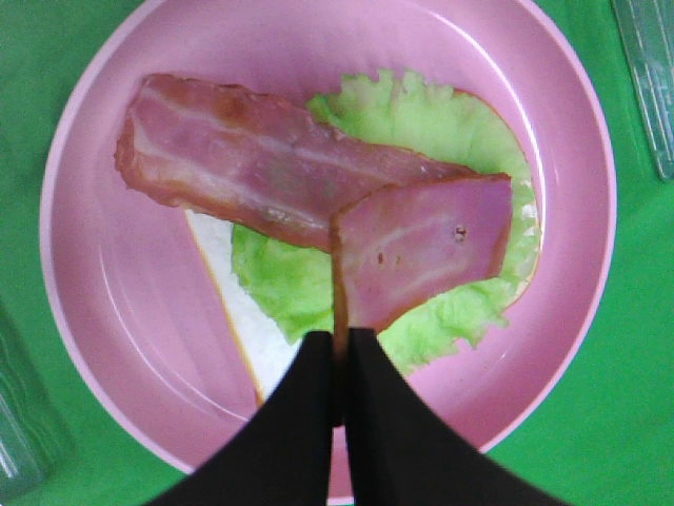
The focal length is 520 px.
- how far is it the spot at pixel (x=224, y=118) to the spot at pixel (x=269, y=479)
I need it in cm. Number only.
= 13.0
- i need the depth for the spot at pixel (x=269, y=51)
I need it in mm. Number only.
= 192
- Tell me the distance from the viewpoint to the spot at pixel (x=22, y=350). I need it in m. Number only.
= 0.196
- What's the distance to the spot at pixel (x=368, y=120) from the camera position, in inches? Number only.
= 7.2
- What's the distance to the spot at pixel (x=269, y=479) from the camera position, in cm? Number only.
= 6.5
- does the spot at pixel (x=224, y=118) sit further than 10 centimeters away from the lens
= Yes
